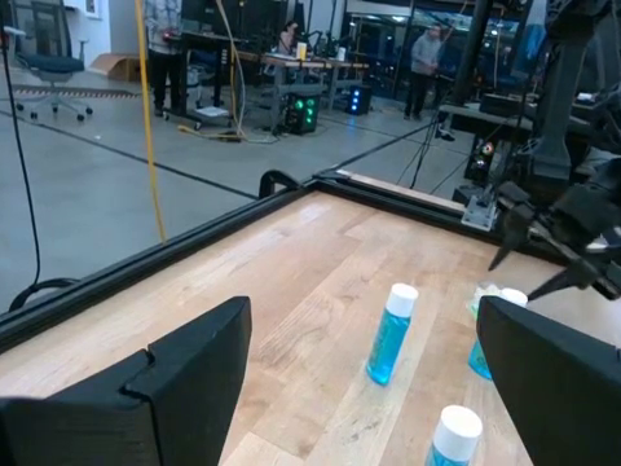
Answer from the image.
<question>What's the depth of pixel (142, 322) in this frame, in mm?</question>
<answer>401</answer>
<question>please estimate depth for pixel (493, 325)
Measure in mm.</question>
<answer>97</answer>
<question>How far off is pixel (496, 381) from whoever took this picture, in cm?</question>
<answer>9.7</answer>
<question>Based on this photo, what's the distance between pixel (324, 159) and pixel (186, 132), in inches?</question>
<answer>57.0</answer>
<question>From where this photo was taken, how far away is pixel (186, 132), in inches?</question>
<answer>171.6</answer>
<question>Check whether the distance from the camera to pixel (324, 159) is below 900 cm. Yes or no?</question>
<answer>yes</answer>
